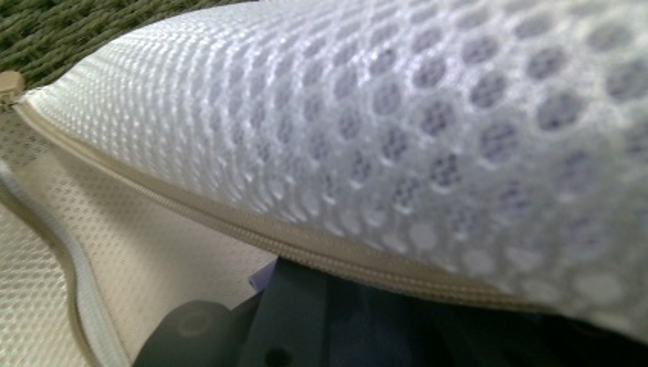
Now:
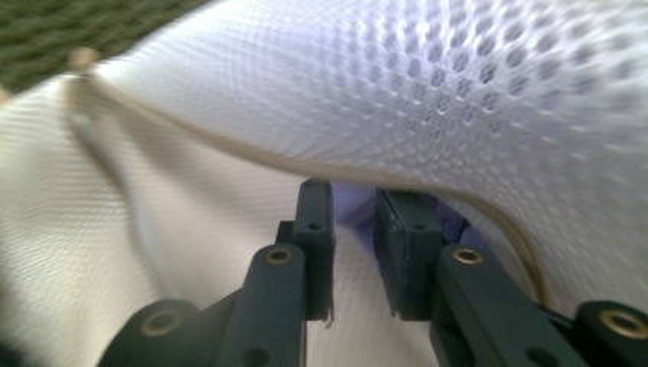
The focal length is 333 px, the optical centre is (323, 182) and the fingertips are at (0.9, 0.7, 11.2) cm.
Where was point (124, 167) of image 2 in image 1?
[70, 219]
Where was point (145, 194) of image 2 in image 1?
[97, 256]
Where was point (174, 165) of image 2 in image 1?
[132, 217]
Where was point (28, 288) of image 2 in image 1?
out of view
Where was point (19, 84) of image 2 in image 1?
out of view
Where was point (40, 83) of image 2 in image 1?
out of view
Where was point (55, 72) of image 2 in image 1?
out of view
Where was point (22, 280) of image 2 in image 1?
out of view
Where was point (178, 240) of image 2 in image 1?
[135, 324]
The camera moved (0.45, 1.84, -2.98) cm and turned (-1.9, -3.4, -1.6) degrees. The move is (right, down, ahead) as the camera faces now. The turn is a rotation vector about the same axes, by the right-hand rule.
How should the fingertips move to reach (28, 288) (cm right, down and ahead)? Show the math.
In image 1: out of view, so can't triangulate
Estimated depth ≈ 15.6 cm
Right of the camera ≈ -14.0 cm
Down from the camera ≈ 5.0 cm
Offset = (right, down, depth) - fingertips = (-14.0, 5.0, 15.6) - (0.9, 0.7, 11.2) = (-14.9, 4.3, 4.4) cm
Between the fingers? no
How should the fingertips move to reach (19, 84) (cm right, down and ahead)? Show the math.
In image 1: out of view, so can't triangulate
Estimated depth ≈ 19.7 cm
Right of the camera ≈ -18.2 cm
Down from the camera ≈ -5.8 cm
Offset = (right, down, depth) - fingertips = (-18.2, -5.8, 19.7) - (0.9, 0.7, 11.2) = (-19.1, -6.5, 8.5) cm
Between the fingers? no
